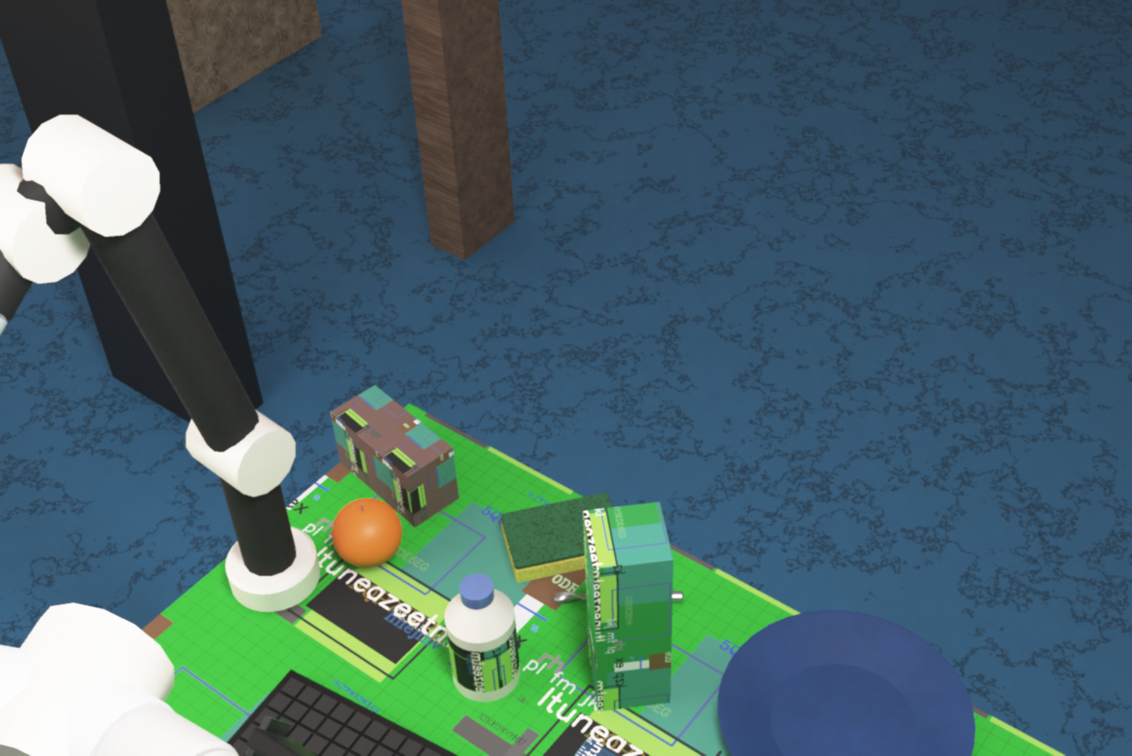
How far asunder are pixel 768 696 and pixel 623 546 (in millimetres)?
235

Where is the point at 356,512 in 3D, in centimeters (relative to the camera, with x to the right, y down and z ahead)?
(-20.6, 13.2, 144.1)

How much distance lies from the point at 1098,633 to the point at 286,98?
2211 millimetres

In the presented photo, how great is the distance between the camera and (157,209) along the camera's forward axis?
2.316 meters

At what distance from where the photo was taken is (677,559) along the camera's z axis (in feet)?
4.807

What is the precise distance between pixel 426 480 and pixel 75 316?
1693 millimetres

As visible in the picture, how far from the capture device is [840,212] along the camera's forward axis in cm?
309.6

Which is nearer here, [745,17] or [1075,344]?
[1075,344]

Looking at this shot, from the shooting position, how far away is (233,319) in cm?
256.1

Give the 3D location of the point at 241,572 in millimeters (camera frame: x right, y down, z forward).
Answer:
(-316, 189, 1428)

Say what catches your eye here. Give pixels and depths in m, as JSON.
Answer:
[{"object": "sponge", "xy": [548, 536], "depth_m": 1.458}, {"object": "box", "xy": [395, 455], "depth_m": 1.479}]

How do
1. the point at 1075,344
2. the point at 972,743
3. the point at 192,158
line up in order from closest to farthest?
the point at 972,743
the point at 192,158
the point at 1075,344

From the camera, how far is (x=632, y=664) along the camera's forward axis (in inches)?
50.94

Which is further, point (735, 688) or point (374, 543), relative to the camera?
point (374, 543)

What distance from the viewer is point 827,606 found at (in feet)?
7.652

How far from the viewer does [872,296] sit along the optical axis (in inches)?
113.86

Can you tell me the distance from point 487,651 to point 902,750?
376mm

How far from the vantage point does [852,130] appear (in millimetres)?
3323
